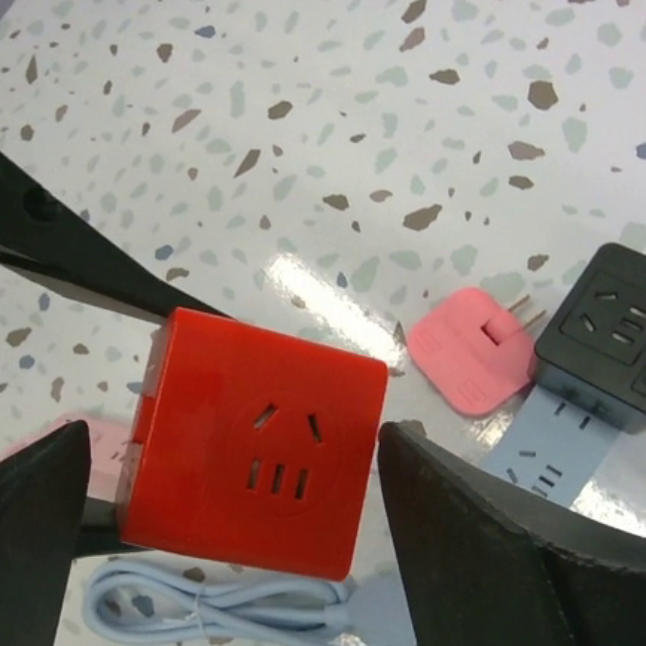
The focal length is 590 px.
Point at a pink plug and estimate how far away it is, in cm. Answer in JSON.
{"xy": [477, 350], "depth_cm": 32.7}
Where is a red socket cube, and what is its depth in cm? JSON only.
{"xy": [256, 447], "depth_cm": 14.4}
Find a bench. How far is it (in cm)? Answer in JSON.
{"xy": [347, 134], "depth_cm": 40.4}
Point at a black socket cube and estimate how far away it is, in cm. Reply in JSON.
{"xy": [628, 350], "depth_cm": 23.8}
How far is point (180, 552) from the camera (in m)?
0.14
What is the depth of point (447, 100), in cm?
38.1
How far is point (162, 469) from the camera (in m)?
0.14
